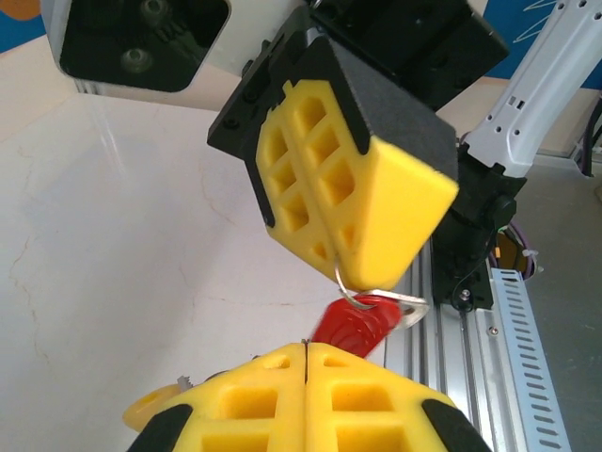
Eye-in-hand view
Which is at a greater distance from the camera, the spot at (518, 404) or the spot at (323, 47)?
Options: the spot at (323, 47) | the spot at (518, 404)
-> the spot at (518, 404)
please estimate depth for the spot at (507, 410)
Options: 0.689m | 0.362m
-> 0.362m
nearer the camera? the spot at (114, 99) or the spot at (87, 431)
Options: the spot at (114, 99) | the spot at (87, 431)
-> the spot at (87, 431)
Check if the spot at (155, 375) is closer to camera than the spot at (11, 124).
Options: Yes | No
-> Yes
